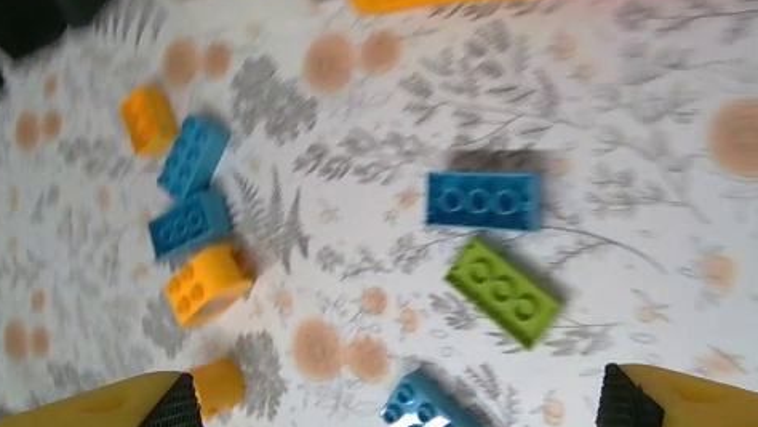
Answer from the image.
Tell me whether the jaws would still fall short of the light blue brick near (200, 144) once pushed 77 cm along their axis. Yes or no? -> No
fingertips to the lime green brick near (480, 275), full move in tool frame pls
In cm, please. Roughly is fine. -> Right 5 cm; down 14 cm; forward 23 cm
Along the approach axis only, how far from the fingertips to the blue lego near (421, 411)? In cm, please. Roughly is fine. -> 19 cm
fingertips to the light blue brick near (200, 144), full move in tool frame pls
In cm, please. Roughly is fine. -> Left 14 cm; down 11 cm; forward 35 cm
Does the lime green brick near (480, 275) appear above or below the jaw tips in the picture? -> Above
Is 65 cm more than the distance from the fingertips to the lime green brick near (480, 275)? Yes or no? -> Yes
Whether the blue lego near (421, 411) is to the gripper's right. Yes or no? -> Yes
